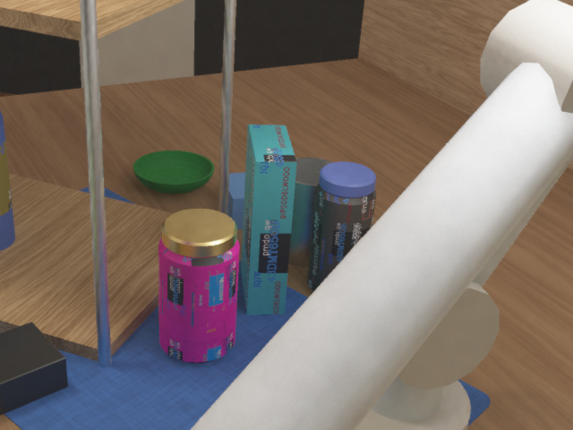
| nearer to lens (the bowl @ x=173, y=171 / the box @ x=267, y=218) | the box |
| nearer to lens (the jar @ x=198, y=285 / pixel x=363, y=33) | the jar @ x=198, y=285 |
| nearer to lens (pixel x=231, y=185 / pixel x=458, y=359) | pixel x=458, y=359 |
| nearer to lens (pixel x=188, y=346 / pixel x=338, y=408) | pixel x=338, y=408 |
